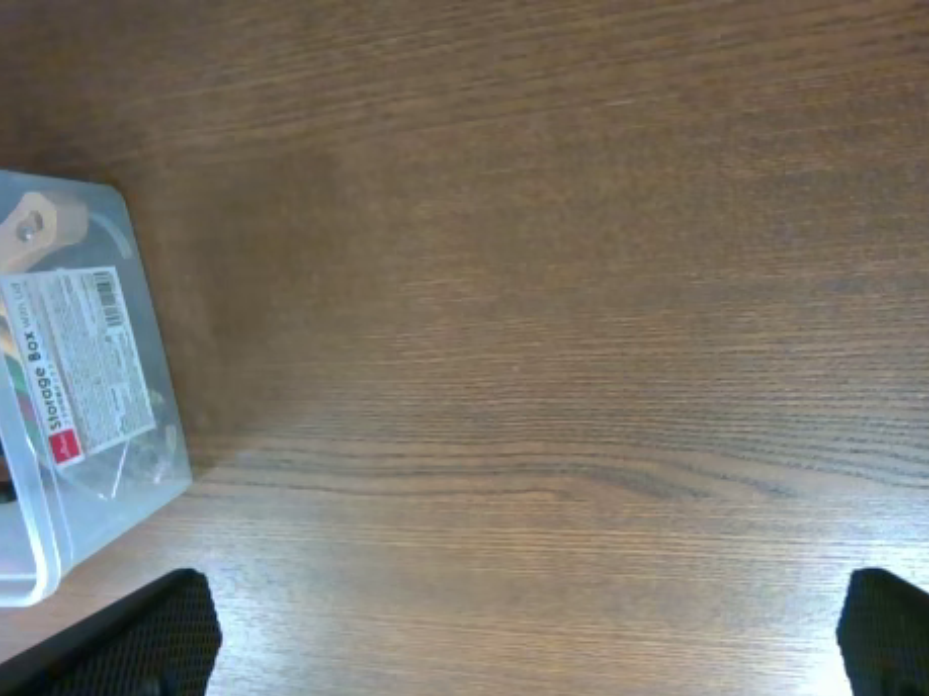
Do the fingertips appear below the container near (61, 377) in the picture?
yes
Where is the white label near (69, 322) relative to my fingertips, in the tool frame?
left 0.194 meters, then down 0.029 meters, then forward 0.187 meters
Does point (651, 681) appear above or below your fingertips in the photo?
below
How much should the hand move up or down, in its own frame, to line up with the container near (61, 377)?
down 0.048 meters
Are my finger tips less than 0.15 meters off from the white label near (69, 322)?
no
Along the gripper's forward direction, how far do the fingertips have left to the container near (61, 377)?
about 0.171 meters
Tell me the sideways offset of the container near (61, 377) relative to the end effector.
left 0.193 meters
